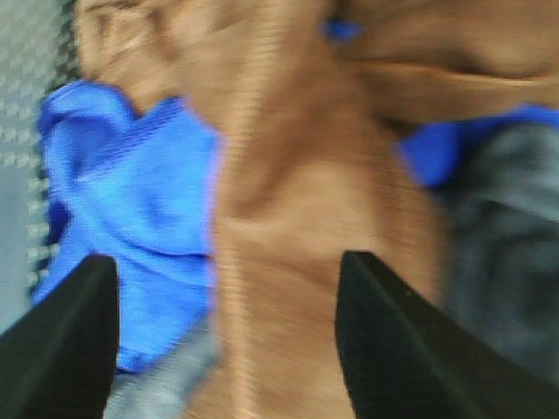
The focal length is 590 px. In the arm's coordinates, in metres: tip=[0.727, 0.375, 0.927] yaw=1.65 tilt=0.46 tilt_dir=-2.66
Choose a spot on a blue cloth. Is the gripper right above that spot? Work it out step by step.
Blue cloth: pixel (126, 192)
Going straight down, the gripper lands at: (264, 248)
Gap right in the picture: about -0.062 m
Gap up in the picture: about 0.017 m
Picture right, in the arm's axes = (cos(yaw), sin(yaw)) = (cos(1.65), sin(1.65)) = (-0.079, 0.997)
Picture up, in the arm's axes = (-sin(yaw), cos(yaw)) = (-0.997, -0.079)
Move = gap right * picture right + gap up * picture up = -0.062 * (-0.079, 0.997) + 0.017 * (-0.997, -0.079) = (-0.012, -0.063) m
Goal = tip + move = (0.727, 0.375) + (-0.012, -0.063) = (0.715, 0.312) m
Length of the move = sqrt((-0.012)^2 + (-0.063)^2) = 0.064 m
Lined up (within 0.02 m)? 0.064 >= 0.02, so no
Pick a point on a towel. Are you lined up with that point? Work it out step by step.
Towel: pixel (323, 180)
Going straight down, the gripper lands at: (264, 248)
Gap right in the picture: about 0.020 m
Gap up in the picture: about 0.023 m
Picture right, in the arm's axes = (cos(yaw), sin(yaw)) = (cos(1.65), sin(1.65)) = (-0.079, 0.997)
Picture up, in the arm's axes = (-sin(yaw), cos(yaw)) = (-0.997, -0.079)
Move = gap right * picture right + gap up * picture up = 0.020 * (-0.079, 0.997) + 0.023 * (-0.997, -0.079) = (-0.025, 0.018) m
Goal = tip + move = (0.727, 0.375) + (-0.025, 0.018) = (0.702, 0.393) m
Length of the move = sqrt((-0.025)^2 + 0.018^2) = 0.031 m
Lined up (within 0.02 m)? 0.031 >= 0.02, so no
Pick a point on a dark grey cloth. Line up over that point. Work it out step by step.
Dark grey cloth: pixel (538, 262)
Going straight down, the gripper lands at: (264, 248)
Gap right in the picture: about 0.100 m
Gap up in the picture: about -0.007 m
Picture right, in the arm's axes = (cos(yaw), sin(yaw)) = (cos(1.65), sin(1.65)) = (-0.079, 0.997)
Picture up, in the arm's axes = (-sin(yaw), cos(yaw)) = (-0.997, -0.079)
Move = gap right * picture right + gap up * picture up = 0.100 * (-0.079, 0.997) + (-0.007) * (-0.997, -0.079) = (-0.001, 0.100) m
Goal = tip + move = (0.727, 0.375) + (-0.001, 0.100) = (0.726, 0.475) m
Length of the move = sqrt((-0.001)^2 + 0.100^2) = 0.100 m
Lined up before moving (within 0.02 m)? 0.100 >= 0.02, so no
